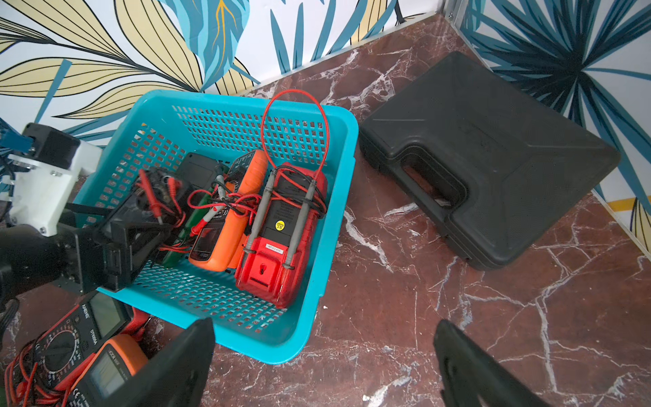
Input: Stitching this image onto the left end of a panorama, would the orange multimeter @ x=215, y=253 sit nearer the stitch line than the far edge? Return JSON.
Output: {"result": "no"}
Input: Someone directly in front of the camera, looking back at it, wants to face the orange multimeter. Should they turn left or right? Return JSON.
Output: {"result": "right"}
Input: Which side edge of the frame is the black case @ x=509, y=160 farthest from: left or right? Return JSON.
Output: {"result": "left"}
